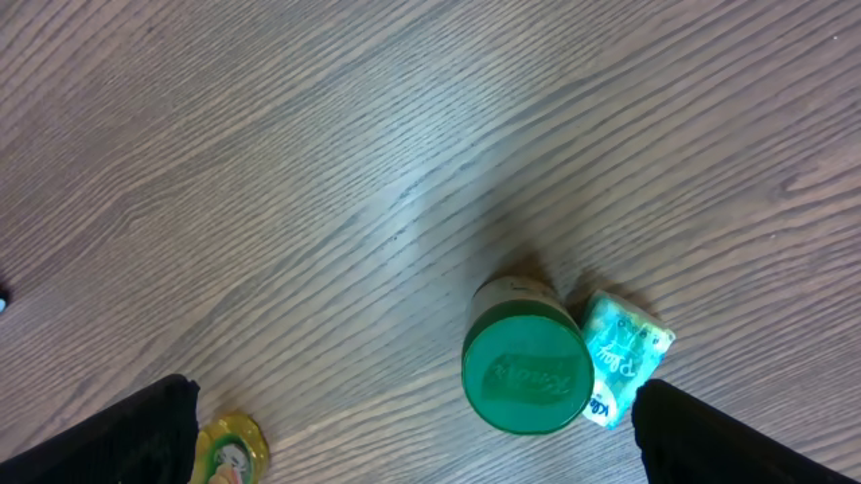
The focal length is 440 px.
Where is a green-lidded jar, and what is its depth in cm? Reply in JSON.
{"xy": [528, 360], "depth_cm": 21.4}
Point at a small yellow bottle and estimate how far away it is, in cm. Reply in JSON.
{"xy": [232, 452], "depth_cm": 31.2}
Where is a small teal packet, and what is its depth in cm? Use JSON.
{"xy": [626, 338], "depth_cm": 26.3}
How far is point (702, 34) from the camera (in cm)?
25.6
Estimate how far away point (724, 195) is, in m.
0.268
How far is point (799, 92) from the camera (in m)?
0.254
